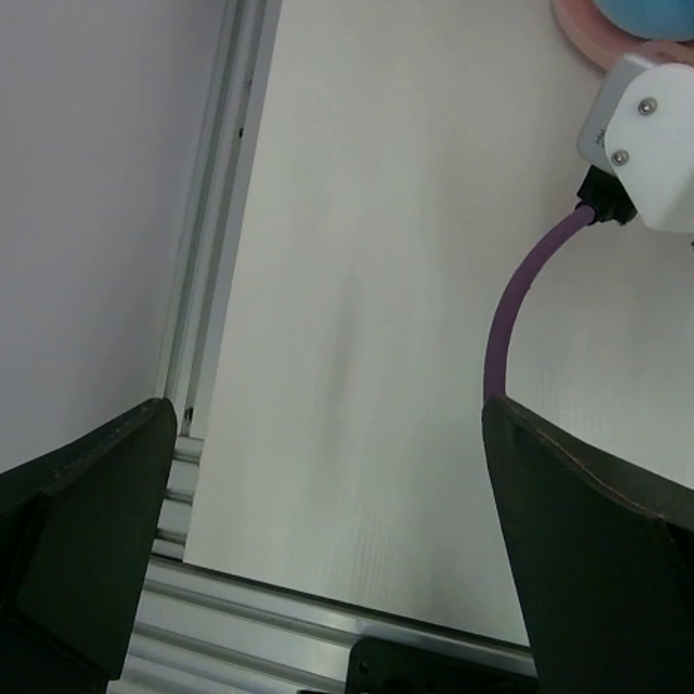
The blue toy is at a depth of 309 mm.
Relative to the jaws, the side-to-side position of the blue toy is 189 mm to the right.
